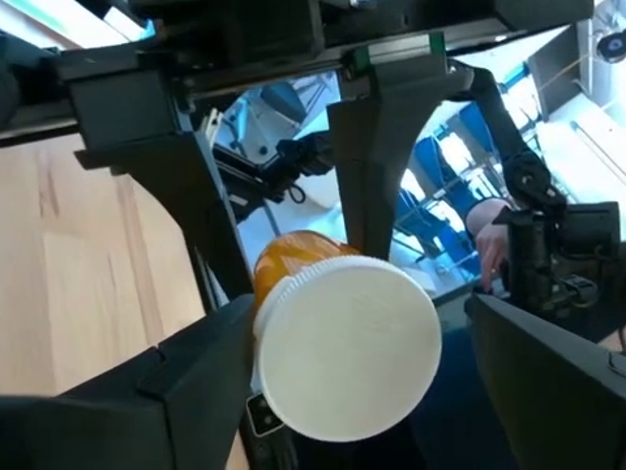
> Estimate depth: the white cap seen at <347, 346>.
95 millimetres
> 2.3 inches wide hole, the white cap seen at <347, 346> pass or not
yes
